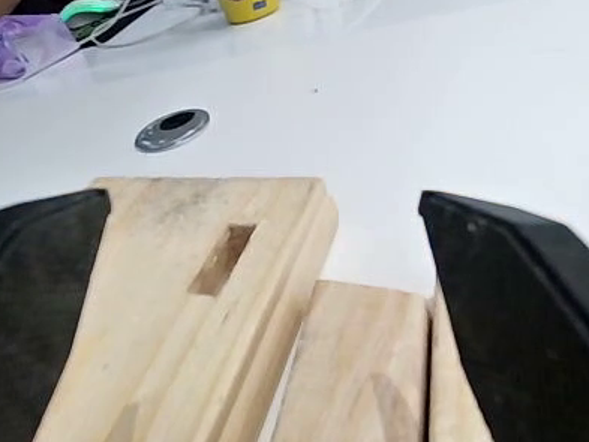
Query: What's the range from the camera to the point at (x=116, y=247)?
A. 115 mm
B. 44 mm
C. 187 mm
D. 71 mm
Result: C. 187 mm
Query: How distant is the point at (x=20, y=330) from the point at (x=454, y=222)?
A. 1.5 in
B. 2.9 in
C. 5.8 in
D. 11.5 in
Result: B. 2.9 in
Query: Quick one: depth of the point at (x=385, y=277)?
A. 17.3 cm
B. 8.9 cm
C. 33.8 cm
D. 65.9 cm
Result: A. 17.3 cm
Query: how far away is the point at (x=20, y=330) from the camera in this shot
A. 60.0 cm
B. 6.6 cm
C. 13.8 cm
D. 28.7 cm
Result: B. 6.6 cm
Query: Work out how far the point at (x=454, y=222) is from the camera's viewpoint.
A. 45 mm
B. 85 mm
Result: B. 85 mm
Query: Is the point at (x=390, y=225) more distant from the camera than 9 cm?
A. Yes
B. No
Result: A. Yes
